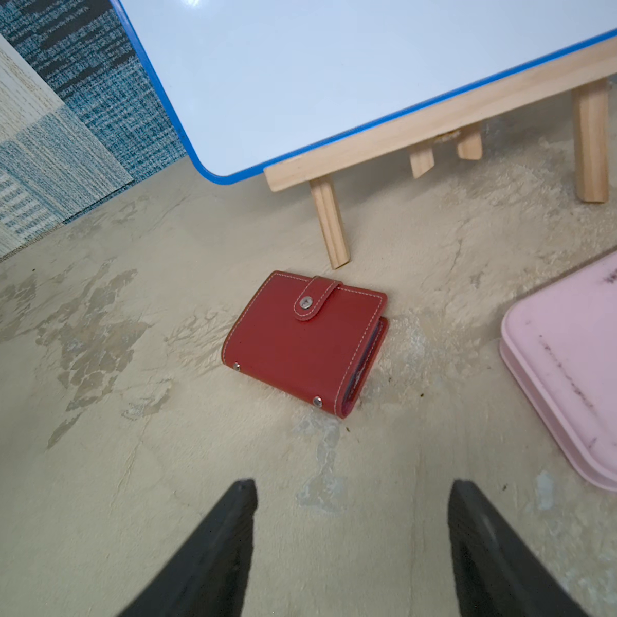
<question>How far off are the gripper fingertips from the red wallet located at (307, 332)?
[a] 10.1 centimetres
[b] 14.8 centimetres</question>
<answer>[b] 14.8 centimetres</answer>
<question>How far off are the gripper fingertips from the whiteboard located at (270, 75)?
[a] 21.7 centimetres
[b] 13.3 centimetres</question>
<answer>[a] 21.7 centimetres</answer>
